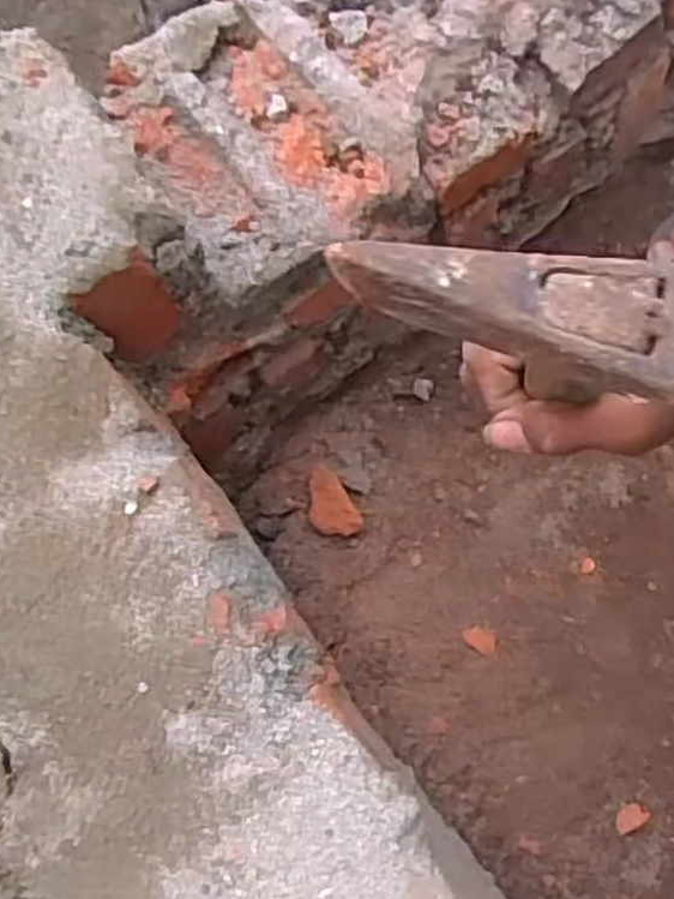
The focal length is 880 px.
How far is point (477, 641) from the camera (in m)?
0.640
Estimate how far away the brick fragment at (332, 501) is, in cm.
62.7
